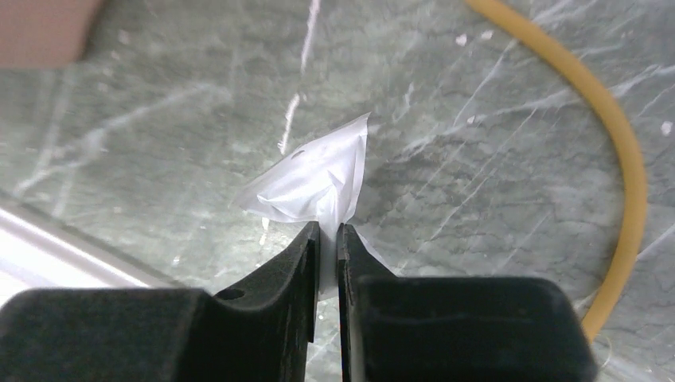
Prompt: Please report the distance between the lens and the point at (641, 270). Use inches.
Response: 6.2 inches.

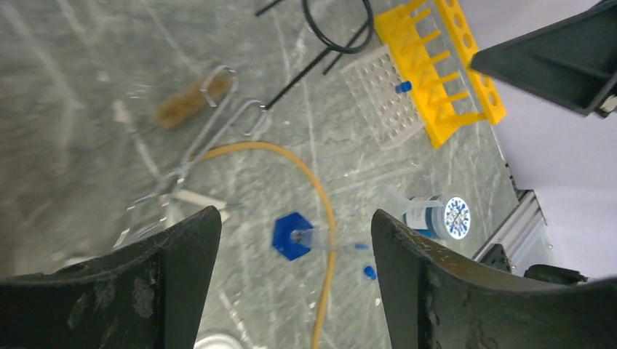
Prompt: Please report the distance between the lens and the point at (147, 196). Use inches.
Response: 11.9 inches.

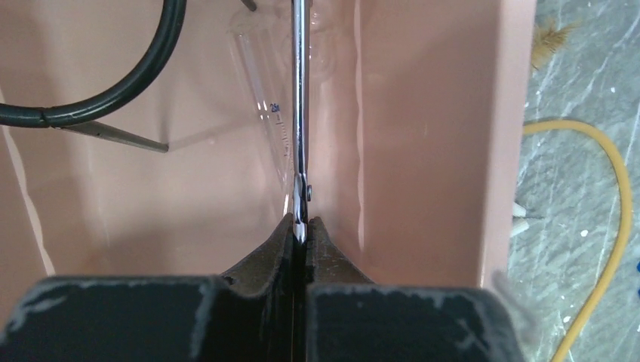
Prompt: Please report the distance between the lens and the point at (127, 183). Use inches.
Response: 8.3 inches.

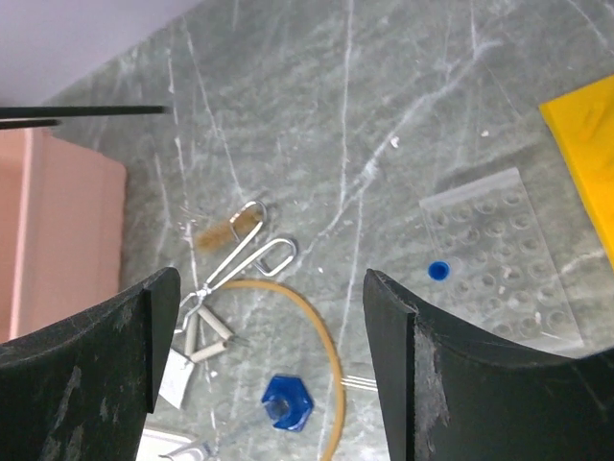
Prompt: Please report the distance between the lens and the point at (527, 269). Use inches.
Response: 13.2 inches.

